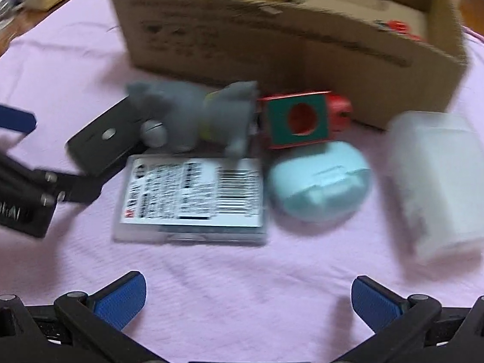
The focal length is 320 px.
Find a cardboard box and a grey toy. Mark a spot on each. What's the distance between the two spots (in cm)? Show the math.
Cardboard box: at (183, 30), depth ≈ 19.7 cm
Grey toy: at (180, 114), depth ≈ 16.7 cm
Gap across the image ≈ 7.2 cm
Depth gap = 19.7 − 16.7 = 3.0 cm
Distance = √(gap across the image² + depth gap²) = √(7.2² + 3.0²) = 7.8 cm
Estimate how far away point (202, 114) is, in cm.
17.1
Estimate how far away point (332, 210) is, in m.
0.17
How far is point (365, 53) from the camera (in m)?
0.16
